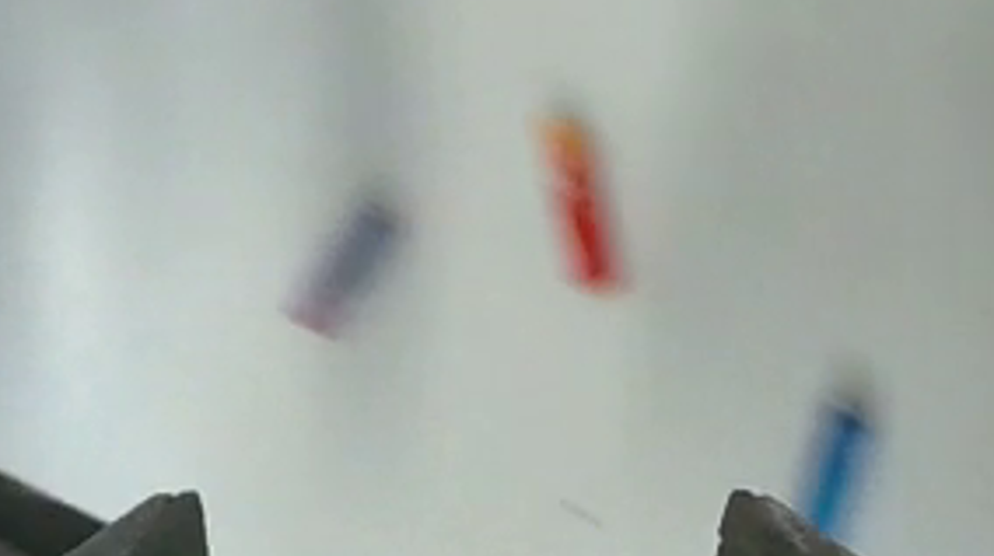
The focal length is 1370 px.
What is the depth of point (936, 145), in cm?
29.1
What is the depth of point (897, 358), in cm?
30.0
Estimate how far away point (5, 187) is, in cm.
50.9
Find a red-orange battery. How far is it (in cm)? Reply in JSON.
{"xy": [575, 201], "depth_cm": 34.3}
